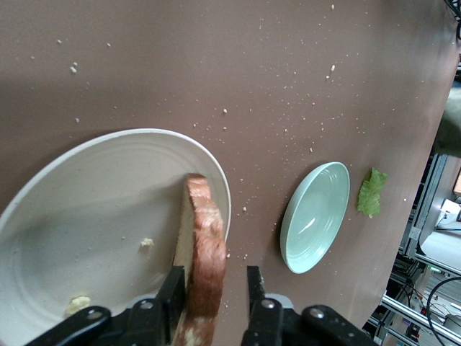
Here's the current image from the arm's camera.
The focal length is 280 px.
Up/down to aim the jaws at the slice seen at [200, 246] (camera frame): Up
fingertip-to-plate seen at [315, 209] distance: 38 cm
